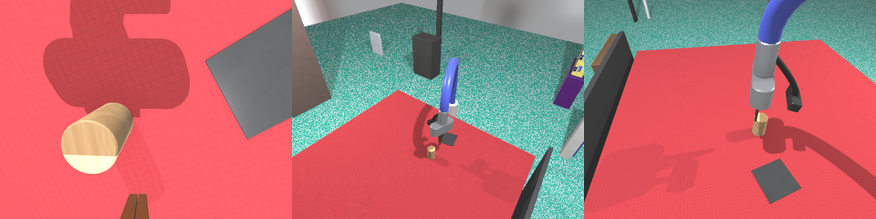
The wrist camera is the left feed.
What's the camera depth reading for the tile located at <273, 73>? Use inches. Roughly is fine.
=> 6
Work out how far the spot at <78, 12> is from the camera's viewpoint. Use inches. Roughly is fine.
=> 7
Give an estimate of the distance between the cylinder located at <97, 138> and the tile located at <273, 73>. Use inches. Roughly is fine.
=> 7
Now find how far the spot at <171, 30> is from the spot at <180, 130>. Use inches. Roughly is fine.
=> 4
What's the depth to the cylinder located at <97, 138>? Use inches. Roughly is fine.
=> 5
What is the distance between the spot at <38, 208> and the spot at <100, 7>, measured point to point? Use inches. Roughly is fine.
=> 10
